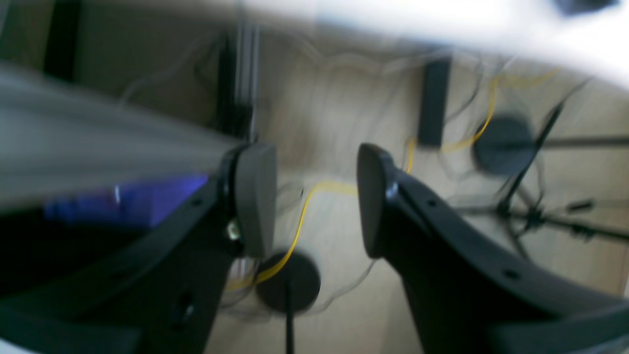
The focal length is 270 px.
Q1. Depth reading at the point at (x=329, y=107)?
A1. Along the camera's viewing axis, the point at (x=329, y=107) is 88.8 cm out.

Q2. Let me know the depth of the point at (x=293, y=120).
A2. The range from the camera to the point at (x=293, y=120) is 88.0 cm.

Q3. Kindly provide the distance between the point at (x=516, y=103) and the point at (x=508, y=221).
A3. The Euclidean distance from the point at (x=516, y=103) to the point at (x=508, y=221) measures 43.0 cm.

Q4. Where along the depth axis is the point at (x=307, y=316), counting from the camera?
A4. Judging by eye, the point at (x=307, y=316) is 94.6 cm from the camera.

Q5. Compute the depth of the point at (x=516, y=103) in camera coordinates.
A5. The point at (x=516, y=103) appears at a camera distance of 95.5 cm.

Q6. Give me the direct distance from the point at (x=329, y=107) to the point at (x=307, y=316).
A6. The point at (x=329, y=107) and the point at (x=307, y=316) are 72.4 cm apart.

